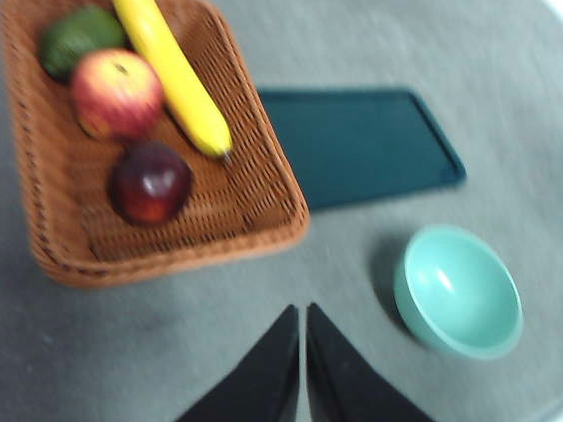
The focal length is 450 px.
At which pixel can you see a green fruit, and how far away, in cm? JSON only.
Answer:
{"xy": [80, 39], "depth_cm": 38.7}

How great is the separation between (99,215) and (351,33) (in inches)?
17.85

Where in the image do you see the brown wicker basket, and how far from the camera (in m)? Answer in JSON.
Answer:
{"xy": [265, 168], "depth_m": 0.397}

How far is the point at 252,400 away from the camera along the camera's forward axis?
3.05 inches

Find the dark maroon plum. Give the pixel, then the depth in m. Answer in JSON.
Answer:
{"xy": [150, 182], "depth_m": 0.331}

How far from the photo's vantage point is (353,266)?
43.8 cm

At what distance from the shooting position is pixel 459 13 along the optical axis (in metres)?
0.805

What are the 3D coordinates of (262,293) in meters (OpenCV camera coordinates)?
(-0.016, 0.071, 0.391)

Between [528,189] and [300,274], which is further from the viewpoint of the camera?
[528,189]

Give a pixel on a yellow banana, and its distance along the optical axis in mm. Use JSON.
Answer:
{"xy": [168, 63], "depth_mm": 412}

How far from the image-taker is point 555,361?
1.512 ft

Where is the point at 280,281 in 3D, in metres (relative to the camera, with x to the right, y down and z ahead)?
(-0.001, 0.063, 0.403)

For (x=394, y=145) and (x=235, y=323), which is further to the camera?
(x=394, y=145)

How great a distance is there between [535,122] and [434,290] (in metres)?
0.411

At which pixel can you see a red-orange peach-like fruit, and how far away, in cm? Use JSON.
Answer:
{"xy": [118, 90], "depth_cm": 35.5}

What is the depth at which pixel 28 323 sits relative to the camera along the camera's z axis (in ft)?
1.053

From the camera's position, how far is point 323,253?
43.4 cm

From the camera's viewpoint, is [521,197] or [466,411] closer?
[466,411]

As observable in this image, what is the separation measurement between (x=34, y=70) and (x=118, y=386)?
10.03 inches

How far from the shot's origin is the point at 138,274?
0.984ft

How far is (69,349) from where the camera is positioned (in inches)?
12.64

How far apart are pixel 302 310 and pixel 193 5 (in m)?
0.321
